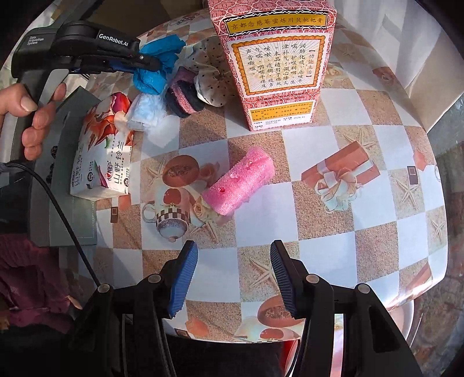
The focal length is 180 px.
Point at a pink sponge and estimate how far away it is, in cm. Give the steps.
Position in the image: (255, 170)
Edges: (212, 208), (269, 156)
Apparent size = sqrt((269 - 212)^2 + (208 - 156)^2) = 77 px
Actual size ≈ 6.9 cm
Depth = focal length * actual size / apparent size = 180 * 6.9 / 77 = 16.1 cm
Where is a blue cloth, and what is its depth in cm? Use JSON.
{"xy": [152, 83], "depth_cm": 17.8}
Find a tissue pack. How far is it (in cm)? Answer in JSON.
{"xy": [102, 160], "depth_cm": 18.0}
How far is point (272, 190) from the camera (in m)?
0.191
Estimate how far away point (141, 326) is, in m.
0.046
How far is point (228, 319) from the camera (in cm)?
17.1
